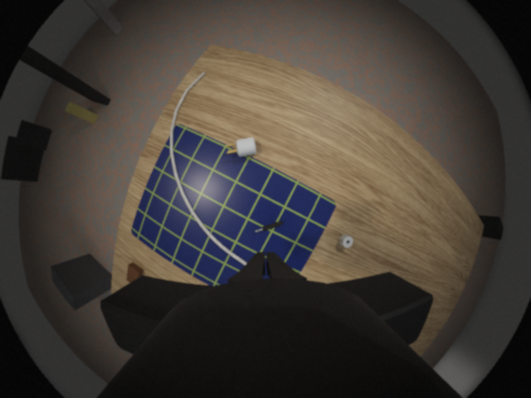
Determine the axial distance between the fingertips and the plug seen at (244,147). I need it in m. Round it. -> ~0.12 metres
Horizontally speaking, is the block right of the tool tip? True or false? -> false
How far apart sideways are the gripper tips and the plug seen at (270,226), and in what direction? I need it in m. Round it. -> right by 0.01 metres
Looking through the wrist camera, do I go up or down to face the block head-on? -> down
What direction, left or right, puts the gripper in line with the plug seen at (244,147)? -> left
